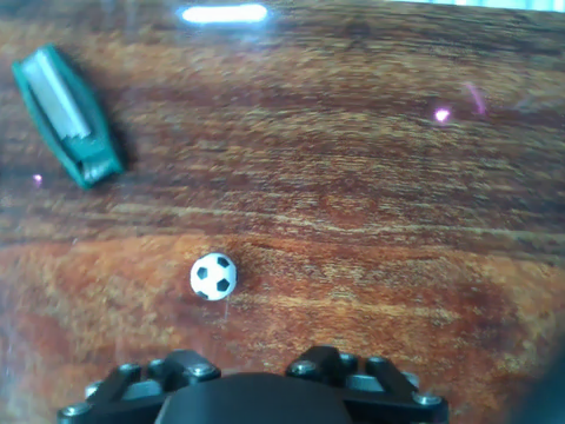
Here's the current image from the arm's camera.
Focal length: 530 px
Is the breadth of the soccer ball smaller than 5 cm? yes
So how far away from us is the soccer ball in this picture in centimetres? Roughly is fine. The distance from the camera to the soccer ball is 39 cm.
